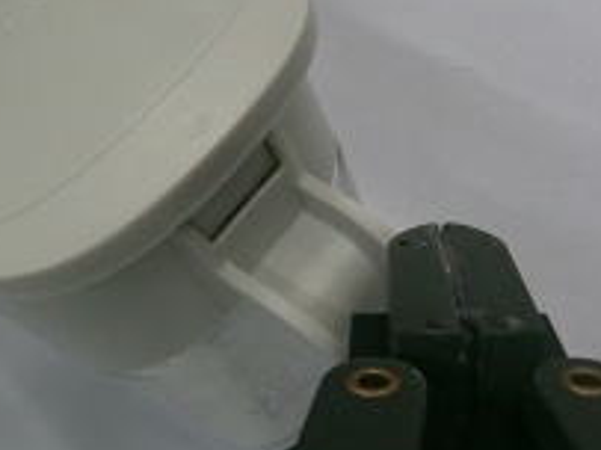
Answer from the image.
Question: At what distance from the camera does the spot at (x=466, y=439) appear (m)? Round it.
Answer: I'd say 0.08 m.

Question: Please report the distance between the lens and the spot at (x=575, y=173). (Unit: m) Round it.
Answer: Depth: 0.20 m.

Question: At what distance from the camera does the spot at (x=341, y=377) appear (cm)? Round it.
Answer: Its depth is about 7 cm.

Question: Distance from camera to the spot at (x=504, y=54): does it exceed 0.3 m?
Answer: no

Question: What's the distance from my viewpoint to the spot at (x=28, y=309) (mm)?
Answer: Roughly 109 mm from the viewpoint.

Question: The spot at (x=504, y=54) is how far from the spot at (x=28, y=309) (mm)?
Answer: Best guess: 186 mm.

